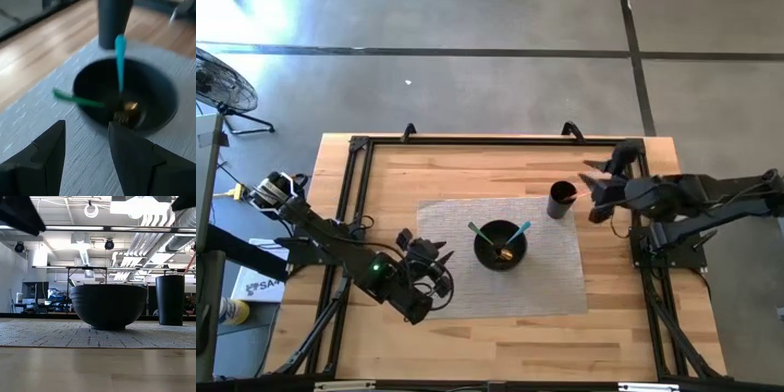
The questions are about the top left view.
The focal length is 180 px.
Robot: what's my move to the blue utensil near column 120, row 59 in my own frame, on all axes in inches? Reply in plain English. For the tool tip to get to the blue utensil near column 120, row 59, move it 2.7 inches right, 0.6 inches up and 8.1 inches forward.
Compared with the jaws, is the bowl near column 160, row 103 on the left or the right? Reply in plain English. With respect to the fingers, the bowl near column 160, row 103 is located on the right.
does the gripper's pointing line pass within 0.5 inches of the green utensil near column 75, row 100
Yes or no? no
